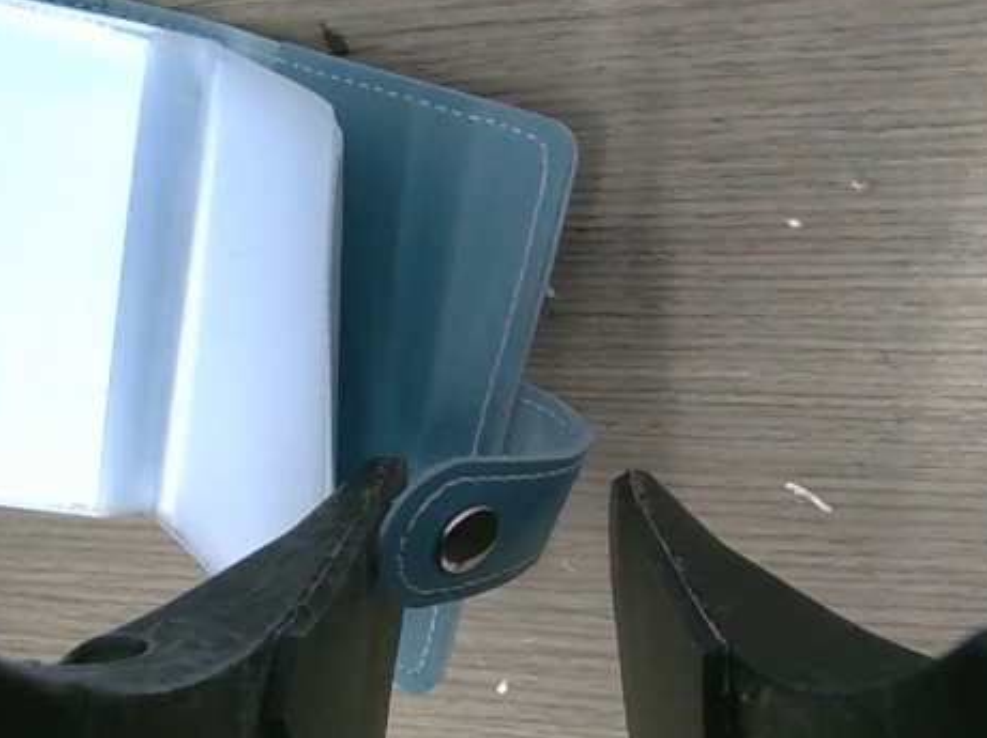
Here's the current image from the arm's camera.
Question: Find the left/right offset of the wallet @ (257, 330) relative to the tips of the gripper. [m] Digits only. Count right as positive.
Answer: -0.043

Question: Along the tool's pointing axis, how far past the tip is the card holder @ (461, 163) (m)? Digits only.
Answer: 0.045

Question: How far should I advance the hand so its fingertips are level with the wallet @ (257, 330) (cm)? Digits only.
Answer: 2.7

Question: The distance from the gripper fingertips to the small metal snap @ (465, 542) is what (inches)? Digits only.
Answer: 0.9

